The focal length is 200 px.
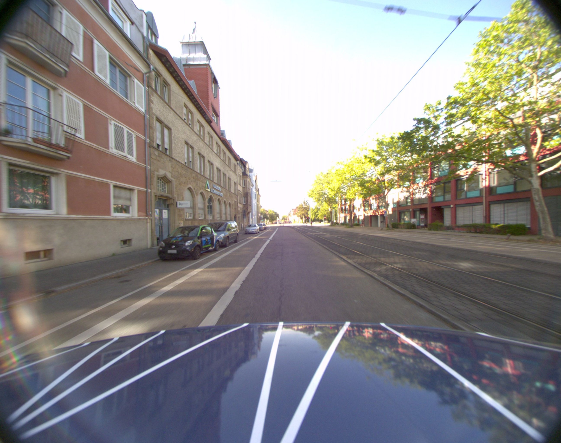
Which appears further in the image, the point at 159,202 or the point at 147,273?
the point at 159,202

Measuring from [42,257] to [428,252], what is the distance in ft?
50.1

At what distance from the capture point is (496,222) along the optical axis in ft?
62.1

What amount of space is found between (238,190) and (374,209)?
29972mm

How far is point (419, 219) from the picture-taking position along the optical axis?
29.8 metres

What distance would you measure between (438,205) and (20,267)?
115 ft

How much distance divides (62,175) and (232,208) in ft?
81.6

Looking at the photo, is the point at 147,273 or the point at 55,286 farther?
the point at 147,273

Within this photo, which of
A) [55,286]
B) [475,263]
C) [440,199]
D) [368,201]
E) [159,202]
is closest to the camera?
[55,286]

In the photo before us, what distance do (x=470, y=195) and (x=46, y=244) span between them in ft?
107

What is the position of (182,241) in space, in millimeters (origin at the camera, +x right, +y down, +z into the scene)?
(-4319, 788, 8625)

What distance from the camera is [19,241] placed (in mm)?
6132

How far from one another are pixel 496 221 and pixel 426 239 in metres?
9.17

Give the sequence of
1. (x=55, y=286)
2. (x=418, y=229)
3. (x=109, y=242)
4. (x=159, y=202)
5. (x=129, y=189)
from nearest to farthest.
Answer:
(x=55, y=286), (x=109, y=242), (x=129, y=189), (x=159, y=202), (x=418, y=229)

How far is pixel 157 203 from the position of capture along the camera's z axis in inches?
595

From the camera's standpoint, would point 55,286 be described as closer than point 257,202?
Yes

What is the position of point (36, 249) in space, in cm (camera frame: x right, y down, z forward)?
(-813, 84, 654)

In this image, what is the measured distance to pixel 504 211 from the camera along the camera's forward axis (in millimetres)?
18206

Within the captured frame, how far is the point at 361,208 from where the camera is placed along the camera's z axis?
51934mm

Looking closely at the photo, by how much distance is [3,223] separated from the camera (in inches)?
227

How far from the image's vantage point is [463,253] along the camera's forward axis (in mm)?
8678

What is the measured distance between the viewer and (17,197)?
660 cm

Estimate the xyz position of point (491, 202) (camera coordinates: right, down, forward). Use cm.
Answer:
(2050, -205, 1927)
